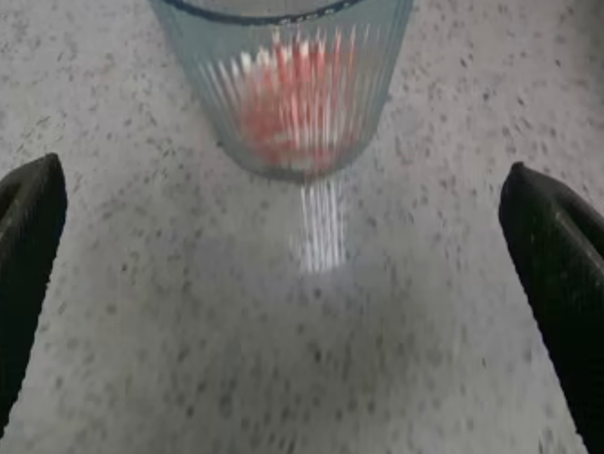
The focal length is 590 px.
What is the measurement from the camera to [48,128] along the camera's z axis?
255 millimetres

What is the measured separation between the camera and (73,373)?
8.50 inches

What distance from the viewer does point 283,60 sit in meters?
0.16

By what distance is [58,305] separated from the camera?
225 millimetres

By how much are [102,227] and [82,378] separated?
0.199 ft

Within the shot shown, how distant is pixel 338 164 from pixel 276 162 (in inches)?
0.98

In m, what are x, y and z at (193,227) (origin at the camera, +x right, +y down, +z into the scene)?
(-0.044, 0.000, 0.235)

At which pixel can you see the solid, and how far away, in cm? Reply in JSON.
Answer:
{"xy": [285, 93], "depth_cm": 17.2}

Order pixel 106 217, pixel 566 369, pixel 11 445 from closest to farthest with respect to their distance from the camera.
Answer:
pixel 566 369, pixel 11 445, pixel 106 217

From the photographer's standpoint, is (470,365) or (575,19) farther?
(575,19)

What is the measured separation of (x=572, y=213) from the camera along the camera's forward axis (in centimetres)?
10.9

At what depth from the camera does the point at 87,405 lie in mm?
211

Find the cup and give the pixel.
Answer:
(280, 4)

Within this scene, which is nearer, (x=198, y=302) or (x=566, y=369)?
(x=566, y=369)

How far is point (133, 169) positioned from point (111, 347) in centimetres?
7.5

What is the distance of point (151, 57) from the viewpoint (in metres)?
0.27

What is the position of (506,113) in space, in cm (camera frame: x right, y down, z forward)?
(8.2, -4.6, 24.7)

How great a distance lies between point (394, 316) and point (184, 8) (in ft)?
0.44

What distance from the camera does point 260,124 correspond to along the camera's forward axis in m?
0.19
